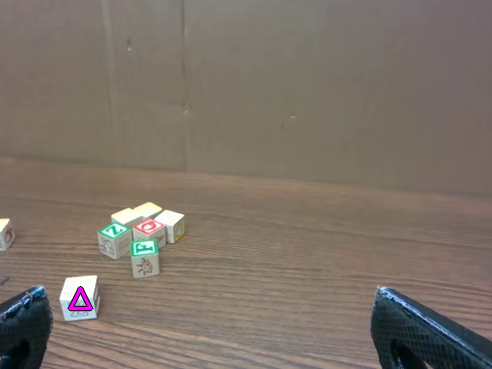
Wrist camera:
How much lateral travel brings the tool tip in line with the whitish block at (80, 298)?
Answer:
The arm's lateral step to align the jaws with the whitish block at (80, 298) is 12.2 centimetres to the left.
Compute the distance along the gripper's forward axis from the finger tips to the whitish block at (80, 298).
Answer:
Measured along the approach axis, the fingertips are short of the whitish block at (80, 298) by 16.6 centimetres.
